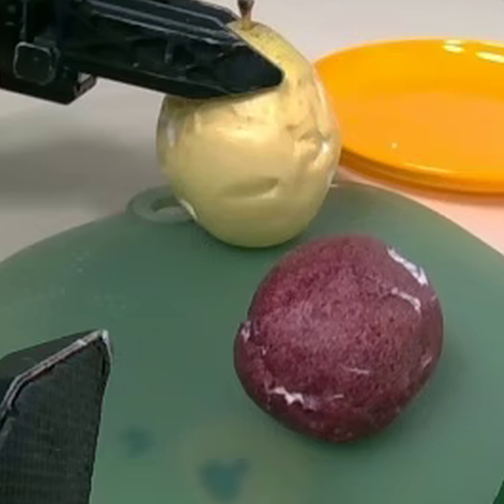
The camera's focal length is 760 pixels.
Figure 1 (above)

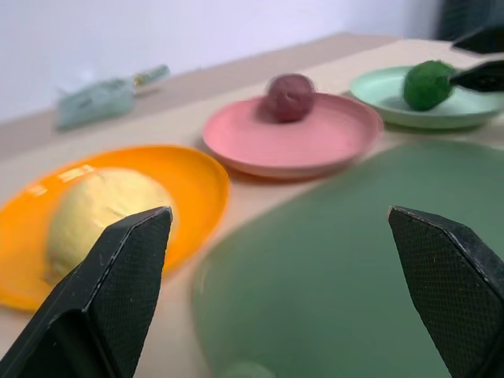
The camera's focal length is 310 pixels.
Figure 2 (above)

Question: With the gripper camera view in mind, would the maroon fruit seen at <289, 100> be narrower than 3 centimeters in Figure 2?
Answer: no

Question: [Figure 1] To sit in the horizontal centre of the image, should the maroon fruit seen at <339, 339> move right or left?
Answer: left

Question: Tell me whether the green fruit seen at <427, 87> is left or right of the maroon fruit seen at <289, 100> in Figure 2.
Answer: right

